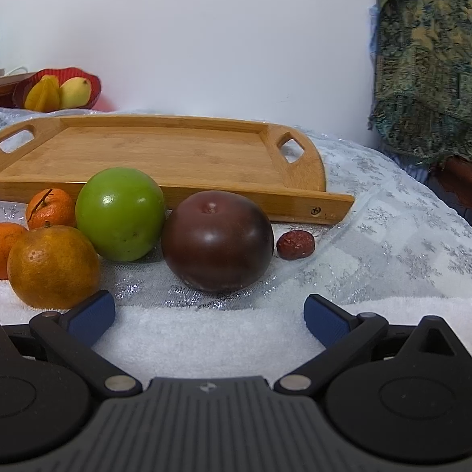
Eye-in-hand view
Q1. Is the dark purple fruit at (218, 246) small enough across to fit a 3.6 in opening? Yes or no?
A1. Yes

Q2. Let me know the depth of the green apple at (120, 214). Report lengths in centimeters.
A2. Approx. 16.1 cm

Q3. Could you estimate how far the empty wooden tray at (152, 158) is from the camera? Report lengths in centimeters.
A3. Approx. 30.9 cm

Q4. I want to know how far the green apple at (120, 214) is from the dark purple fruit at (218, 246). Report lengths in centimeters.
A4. Approx. 5.7 cm

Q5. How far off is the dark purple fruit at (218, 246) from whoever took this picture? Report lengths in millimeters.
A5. Approx. 149 mm

